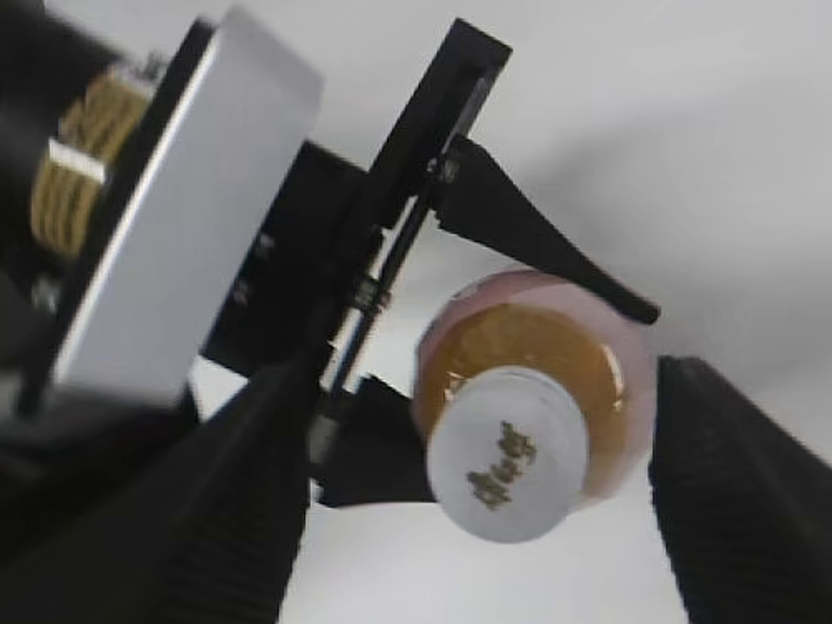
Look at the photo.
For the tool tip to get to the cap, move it 5 mm to the right, 18 mm down and 18 mm forward.
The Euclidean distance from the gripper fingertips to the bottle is 37 mm.
